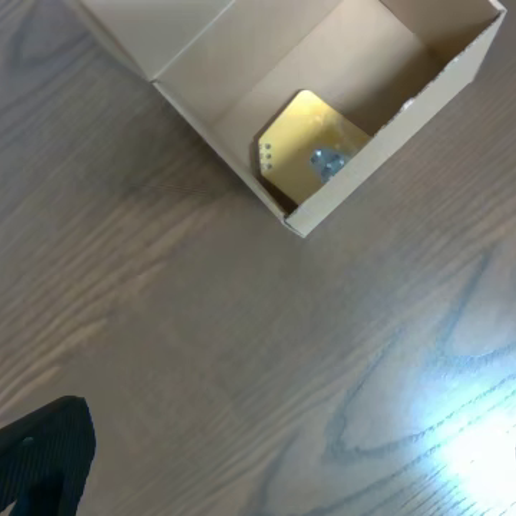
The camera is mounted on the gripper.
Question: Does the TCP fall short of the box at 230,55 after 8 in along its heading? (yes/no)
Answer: Yes

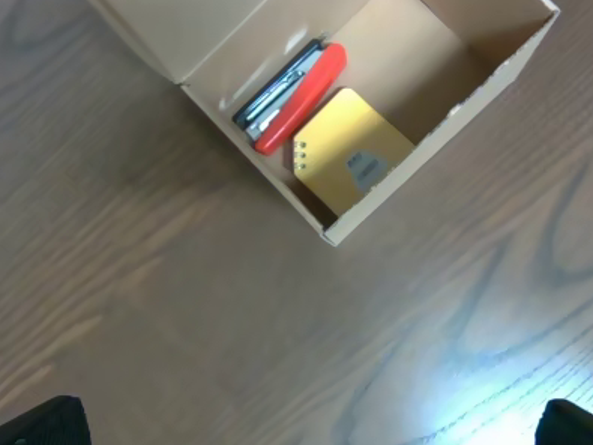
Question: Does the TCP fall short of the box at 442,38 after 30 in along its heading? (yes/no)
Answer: No

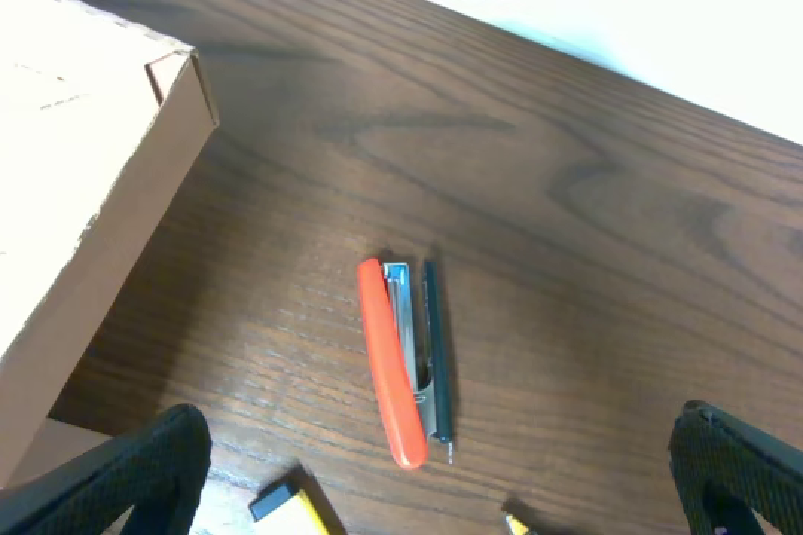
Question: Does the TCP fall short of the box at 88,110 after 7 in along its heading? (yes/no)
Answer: No

